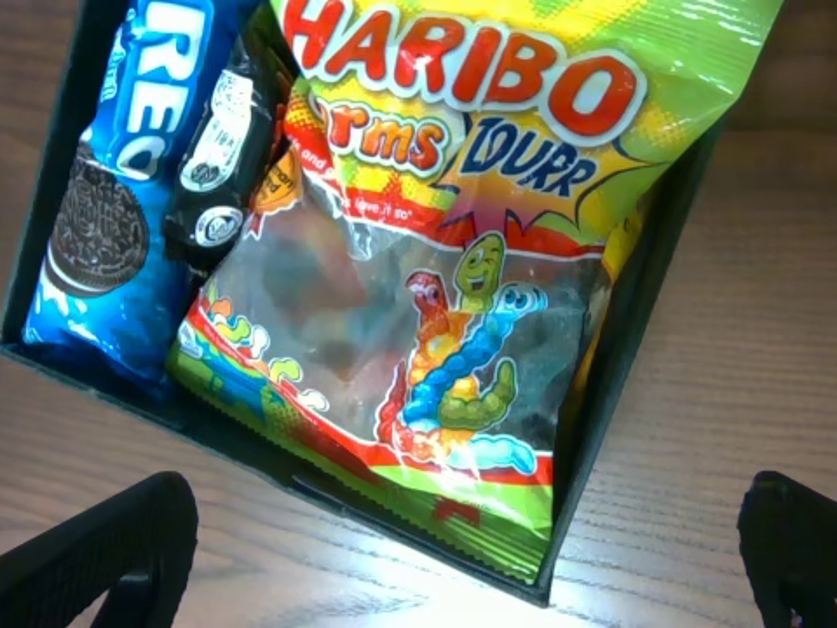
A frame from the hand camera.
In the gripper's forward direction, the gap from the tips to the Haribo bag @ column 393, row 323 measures 2.6 in.
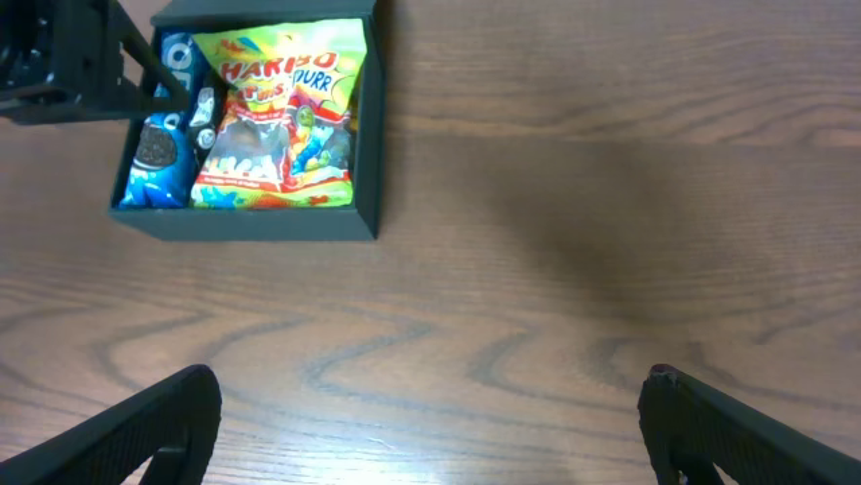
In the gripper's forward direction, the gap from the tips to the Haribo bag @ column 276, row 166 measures 9.9 in.
